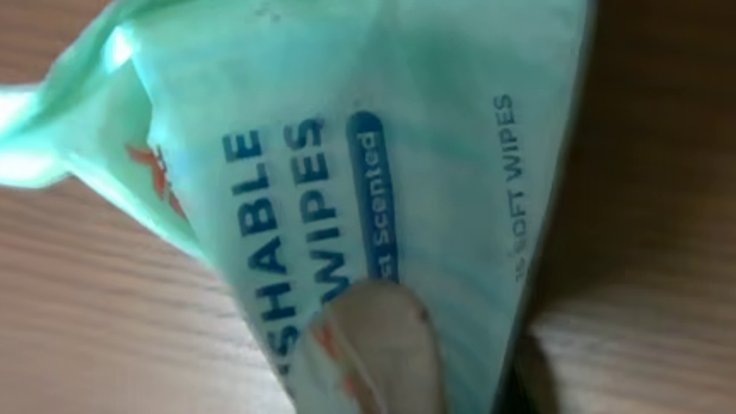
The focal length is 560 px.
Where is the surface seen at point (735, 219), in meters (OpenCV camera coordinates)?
(0.060, 0.002, 0.087)

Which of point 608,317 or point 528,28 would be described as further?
point 608,317

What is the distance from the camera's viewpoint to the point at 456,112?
0.228 ft

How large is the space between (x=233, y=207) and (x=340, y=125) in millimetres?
16

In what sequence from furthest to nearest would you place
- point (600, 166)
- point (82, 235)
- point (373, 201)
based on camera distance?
point (82, 235) > point (600, 166) > point (373, 201)

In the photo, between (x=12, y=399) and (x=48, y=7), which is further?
(x=12, y=399)

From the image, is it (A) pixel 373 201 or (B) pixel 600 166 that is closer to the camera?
(A) pixel 373 201

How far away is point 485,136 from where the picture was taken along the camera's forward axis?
0.231 feet

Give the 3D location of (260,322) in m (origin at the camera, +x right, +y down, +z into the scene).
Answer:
(-0.013, 0.014, 0.067)

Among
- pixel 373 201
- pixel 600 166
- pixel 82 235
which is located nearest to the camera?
pixel 373 201

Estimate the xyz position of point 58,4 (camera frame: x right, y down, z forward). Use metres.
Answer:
(-0.053, -0.035, 0.098)

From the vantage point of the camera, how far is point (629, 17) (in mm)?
81

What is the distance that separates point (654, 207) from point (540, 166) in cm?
3.0

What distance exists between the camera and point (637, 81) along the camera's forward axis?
8.3 cm

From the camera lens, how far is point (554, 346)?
0.330 ft

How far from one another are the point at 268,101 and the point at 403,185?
0.02 m

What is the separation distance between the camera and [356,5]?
0.221 feet

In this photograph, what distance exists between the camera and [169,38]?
2.69 inches

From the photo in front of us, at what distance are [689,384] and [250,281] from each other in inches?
3.26

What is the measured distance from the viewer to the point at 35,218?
115mm

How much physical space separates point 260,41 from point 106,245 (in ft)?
0.22

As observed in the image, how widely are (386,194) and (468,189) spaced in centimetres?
1.1

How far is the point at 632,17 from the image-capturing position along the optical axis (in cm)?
8.0
